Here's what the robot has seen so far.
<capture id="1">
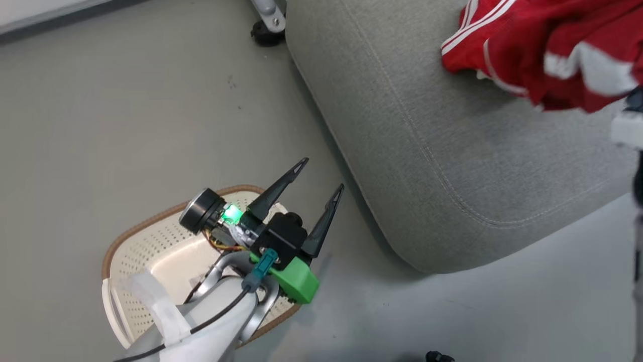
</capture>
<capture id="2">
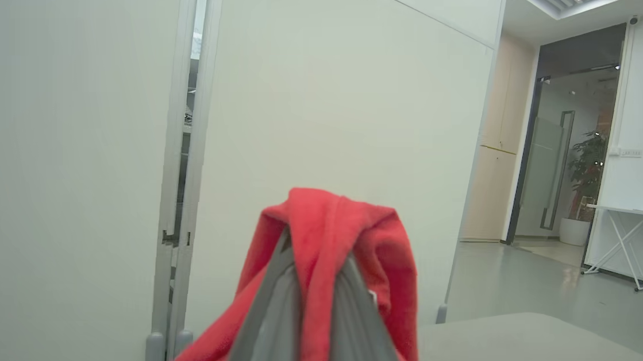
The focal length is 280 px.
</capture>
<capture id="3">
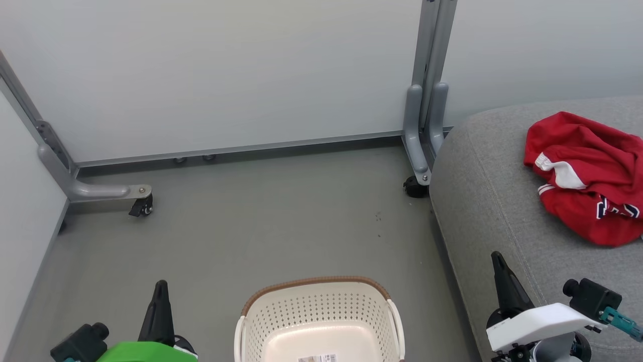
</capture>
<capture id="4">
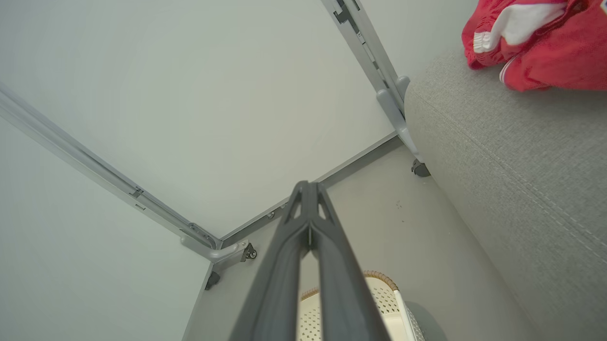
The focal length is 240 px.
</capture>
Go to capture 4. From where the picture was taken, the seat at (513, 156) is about 9.2 in away.
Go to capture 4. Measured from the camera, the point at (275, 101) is 30.5 in away.
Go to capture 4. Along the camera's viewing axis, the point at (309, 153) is 34.8 in out.
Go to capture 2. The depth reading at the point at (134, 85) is 23.7 in.
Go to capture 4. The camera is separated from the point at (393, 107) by 30.4 in.
